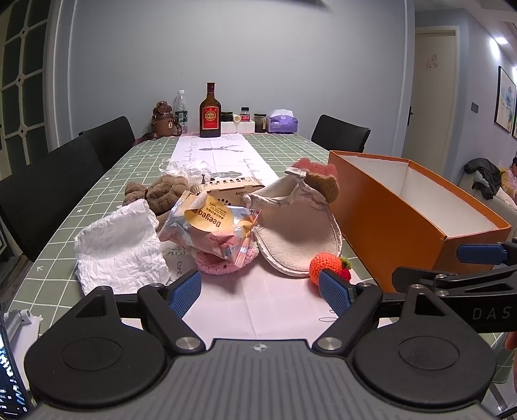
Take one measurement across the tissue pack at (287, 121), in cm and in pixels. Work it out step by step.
Physical size ≈ 15.1 cm
Edges: (268, 120), (298, 122)
Apparent size = √((298 − 268)² + (122 − 120)²) = 30 px
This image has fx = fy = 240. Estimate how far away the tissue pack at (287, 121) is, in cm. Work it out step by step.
Distance = focal length × physical size ÷ apparent size = 240 × 15.1 ÷ 30 = 120.8 cm
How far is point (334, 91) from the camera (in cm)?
120.9
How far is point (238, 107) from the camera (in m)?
1.15
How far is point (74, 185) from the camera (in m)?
0.45
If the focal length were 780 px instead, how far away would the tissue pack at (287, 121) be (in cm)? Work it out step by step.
Distance = focal length × physical size ÷ apparent size = 780 × 15.1 ÷ 30 = 392.6 cm
